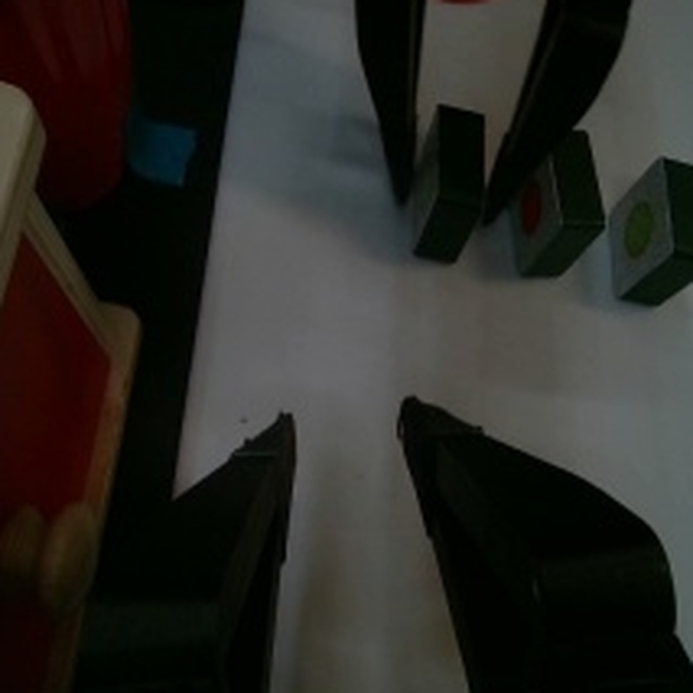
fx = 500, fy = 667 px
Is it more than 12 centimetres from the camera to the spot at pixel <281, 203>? yes
